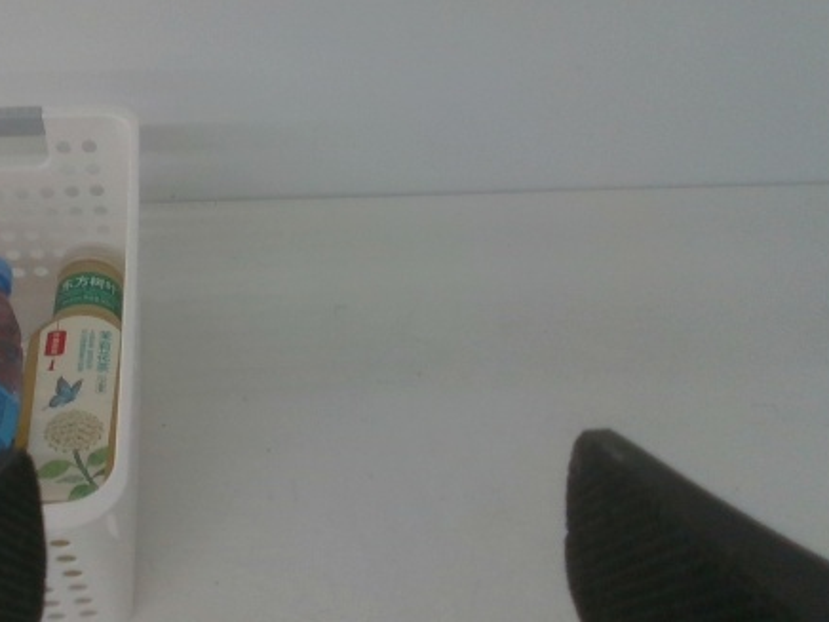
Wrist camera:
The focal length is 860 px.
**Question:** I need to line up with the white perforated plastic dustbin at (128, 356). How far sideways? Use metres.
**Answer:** Estimate: 0.070 metres left.

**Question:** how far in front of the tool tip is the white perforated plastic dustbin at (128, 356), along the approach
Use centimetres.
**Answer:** Estimated 23.8 centimetres.

